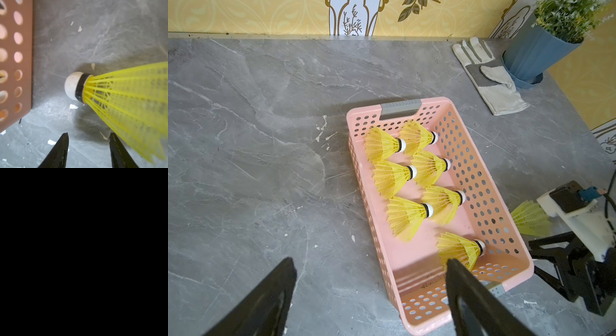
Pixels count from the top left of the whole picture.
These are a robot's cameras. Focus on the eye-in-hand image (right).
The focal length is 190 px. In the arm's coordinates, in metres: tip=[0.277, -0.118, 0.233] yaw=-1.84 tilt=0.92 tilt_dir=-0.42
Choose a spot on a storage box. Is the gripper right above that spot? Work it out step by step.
Storage box: at (475, 180)
Where the gripper would land: (339, 260)
Offset right in the picture ≈ 0.230 m
Offset up in the picture ≈ 0.120 m
Picture right, in the arm's axes = (cos(yaw), sin(yaw)) = (cos(-1.84), sin(-1.84)) = (-0.266, -0.964)
Picture up, in the arm's axes = (-sin(yaw), cos(yaw)) = (0.964, -0.266)
Move = offset right × picture right + offset up × picture up = 0.230 × (-0.266, -0.964) + 0.120 × (0.964, -0.266) = (0.054, -0.254) m
Target = tip + move = (0.277, -0.118) + (0.054, -0.254) = (0.331, -0.372) m
Distance to move = √(0.054² + (-0.254)²) = 0.260 m
Lined up (within 0.02 m)? 0.260 ≥ 0.02, so no
